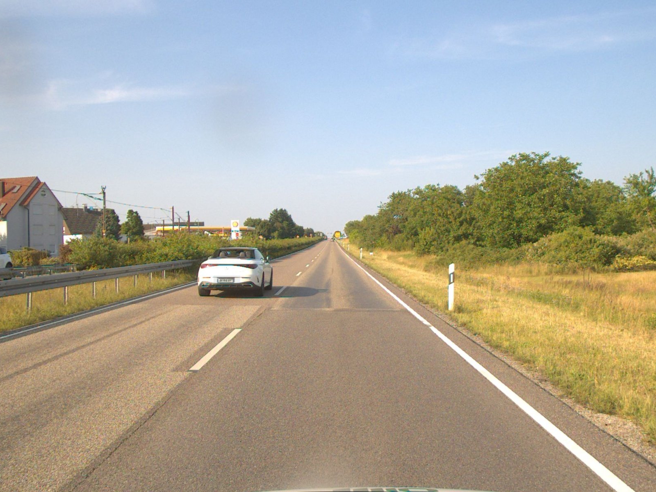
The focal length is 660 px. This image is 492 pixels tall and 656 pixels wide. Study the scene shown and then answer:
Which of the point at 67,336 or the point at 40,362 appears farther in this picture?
the point at 67,336

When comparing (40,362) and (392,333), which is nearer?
(40,362)

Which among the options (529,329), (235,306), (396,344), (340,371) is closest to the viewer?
(340,371)

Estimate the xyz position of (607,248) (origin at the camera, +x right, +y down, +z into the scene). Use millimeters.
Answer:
(21082, 193, 49273)

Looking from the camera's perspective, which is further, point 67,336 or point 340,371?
point 67,336

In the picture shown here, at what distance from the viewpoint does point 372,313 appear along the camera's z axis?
15.1m

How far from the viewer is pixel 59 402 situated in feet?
21.7

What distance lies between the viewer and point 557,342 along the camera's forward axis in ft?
35.6

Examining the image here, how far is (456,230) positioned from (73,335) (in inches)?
1980

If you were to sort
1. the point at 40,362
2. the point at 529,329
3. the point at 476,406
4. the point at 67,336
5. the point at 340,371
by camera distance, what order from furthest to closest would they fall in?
the point at 529,329 > the point at 67,336 > the point at 40,362 > the point at 340,371 > the point at 476,406

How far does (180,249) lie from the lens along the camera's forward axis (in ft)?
97.5

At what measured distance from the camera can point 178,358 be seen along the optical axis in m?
8.96

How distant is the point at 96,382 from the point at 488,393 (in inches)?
169

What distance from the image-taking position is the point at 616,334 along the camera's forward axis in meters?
12.8

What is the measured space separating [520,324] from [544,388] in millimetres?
6338

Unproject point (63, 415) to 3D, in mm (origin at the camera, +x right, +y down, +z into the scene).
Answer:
(-2359, 1440, 6005)

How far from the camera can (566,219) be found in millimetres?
61283

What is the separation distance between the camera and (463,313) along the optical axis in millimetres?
15497

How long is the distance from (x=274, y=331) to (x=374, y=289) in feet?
37.8

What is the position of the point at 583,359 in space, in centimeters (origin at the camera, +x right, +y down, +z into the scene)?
(361, 153, 925)

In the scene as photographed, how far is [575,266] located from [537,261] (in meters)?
3.81

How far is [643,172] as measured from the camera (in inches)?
1752

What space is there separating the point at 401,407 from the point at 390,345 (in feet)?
12.9
